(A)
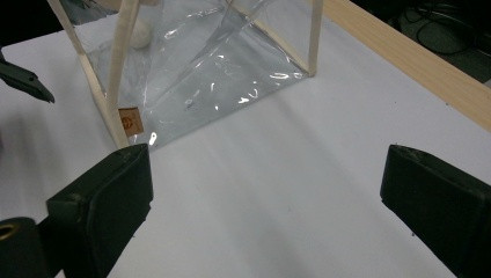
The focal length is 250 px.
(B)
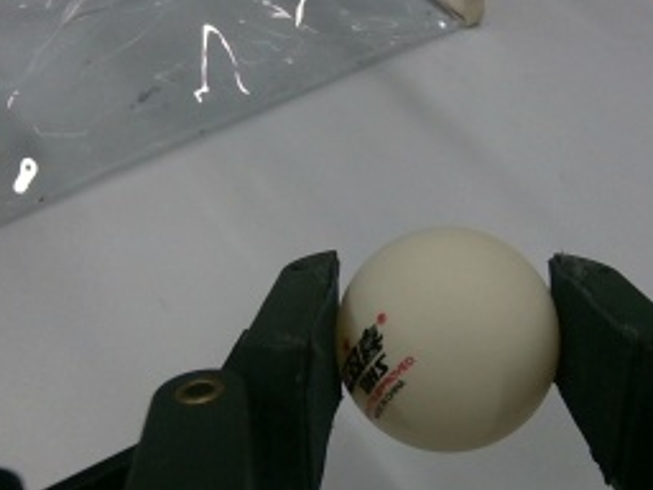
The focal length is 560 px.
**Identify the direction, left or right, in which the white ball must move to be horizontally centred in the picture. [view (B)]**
left

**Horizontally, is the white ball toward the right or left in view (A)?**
left

